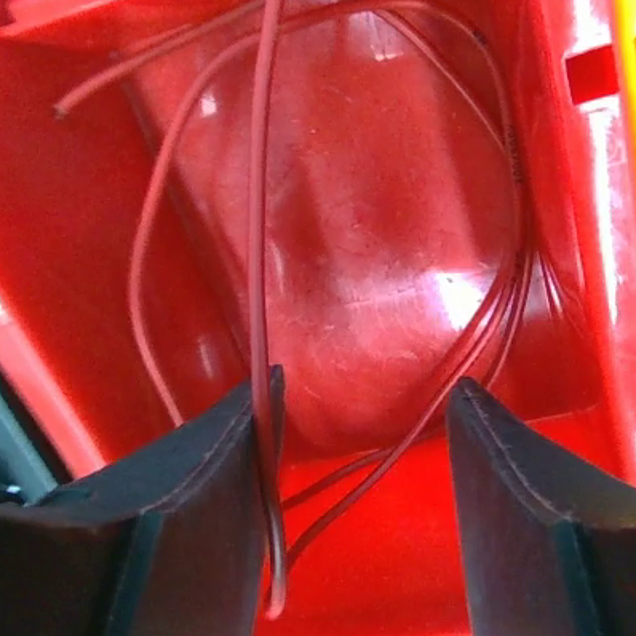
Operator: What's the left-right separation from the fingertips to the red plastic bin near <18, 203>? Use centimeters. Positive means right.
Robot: -6.8
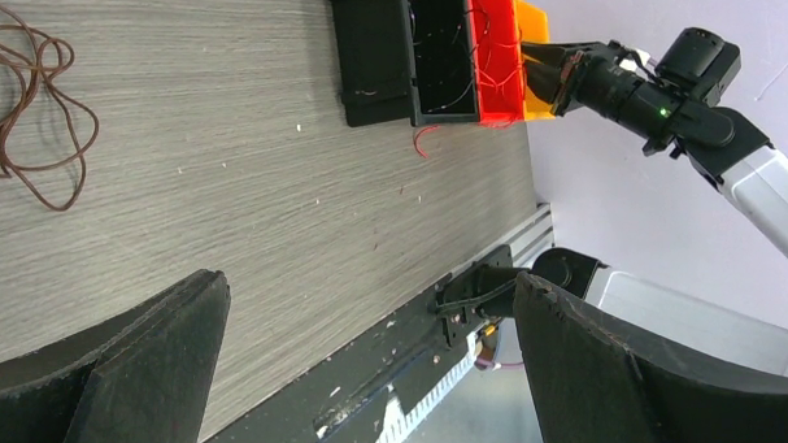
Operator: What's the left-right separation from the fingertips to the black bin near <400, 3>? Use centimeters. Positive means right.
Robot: 2.2
